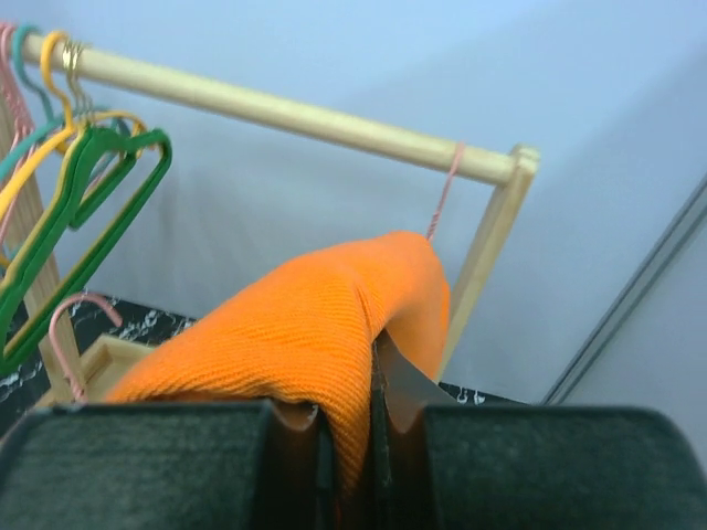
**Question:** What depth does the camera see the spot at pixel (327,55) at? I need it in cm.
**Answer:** 60.4 cm

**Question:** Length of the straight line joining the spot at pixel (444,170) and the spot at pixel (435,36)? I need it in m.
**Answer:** 0.290 m

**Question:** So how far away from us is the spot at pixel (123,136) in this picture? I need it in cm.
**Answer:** 49.4 cm

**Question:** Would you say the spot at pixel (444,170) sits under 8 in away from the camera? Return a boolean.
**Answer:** False

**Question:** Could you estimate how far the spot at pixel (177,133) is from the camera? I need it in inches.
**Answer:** 27.2 in

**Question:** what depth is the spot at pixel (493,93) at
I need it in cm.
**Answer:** 60.0 cm

